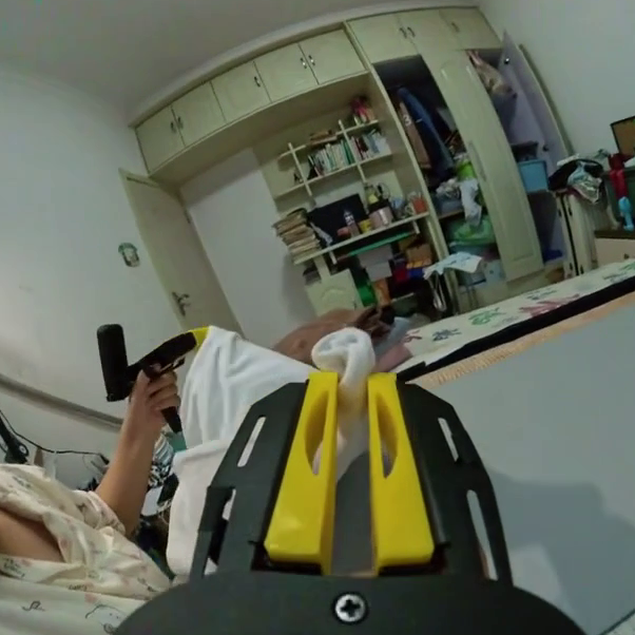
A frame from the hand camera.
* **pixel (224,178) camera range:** 451 cm.
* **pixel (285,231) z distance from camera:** 381 cm.
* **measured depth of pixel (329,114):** 409 cm.
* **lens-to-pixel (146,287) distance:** 307 cm.
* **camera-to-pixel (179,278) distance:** 376 cm.
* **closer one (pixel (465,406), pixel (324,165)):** Pixel (465,406).
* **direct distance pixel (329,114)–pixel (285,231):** 208 cm.
